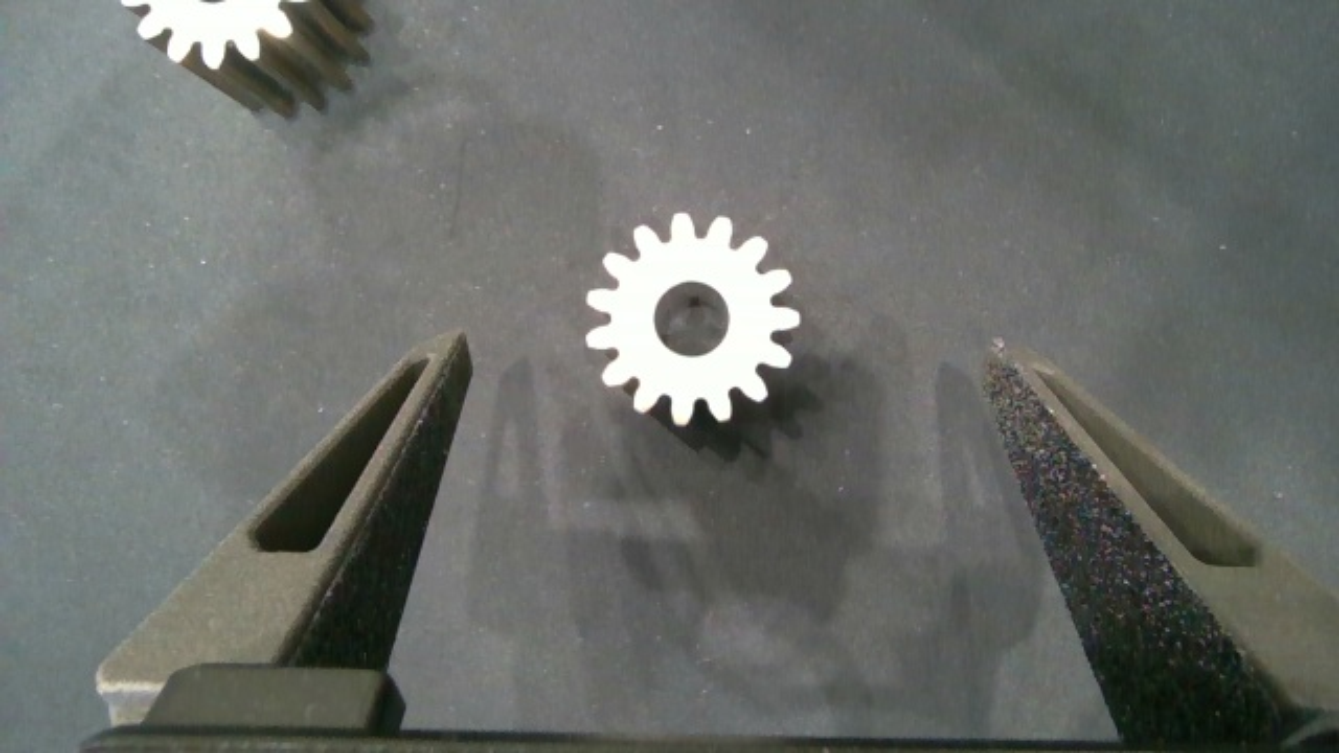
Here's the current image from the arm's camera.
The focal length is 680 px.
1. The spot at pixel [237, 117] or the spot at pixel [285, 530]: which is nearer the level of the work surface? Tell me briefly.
The one that's lower is the spot at pixel [237, 117].
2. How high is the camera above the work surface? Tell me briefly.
The lens's height over the work surface is 157 mm.
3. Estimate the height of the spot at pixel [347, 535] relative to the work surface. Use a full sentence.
The spot at pixel [347, 535] is 78 mm above the work surface.
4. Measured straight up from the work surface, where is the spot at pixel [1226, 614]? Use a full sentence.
Measured up from the work surface, the spot at pixel [1226, 614] is at 84 mm.
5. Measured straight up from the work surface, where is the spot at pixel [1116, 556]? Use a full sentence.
Measured up from the work surface, the spot at pixel [1116, 556] is at 68 mm.
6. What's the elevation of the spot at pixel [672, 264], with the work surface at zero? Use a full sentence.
Measured up from the work surface, the spot at pixel [672, 264] is at 24 mm.
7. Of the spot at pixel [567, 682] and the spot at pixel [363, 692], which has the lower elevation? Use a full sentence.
Of the spot at pixel [567, 682] and the spot at pixel [363, 692], the spot at pixel [567, 682] is lower.
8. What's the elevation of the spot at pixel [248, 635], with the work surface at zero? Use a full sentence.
The spot at pixel [248, 635] is 90 mm above the work surface.
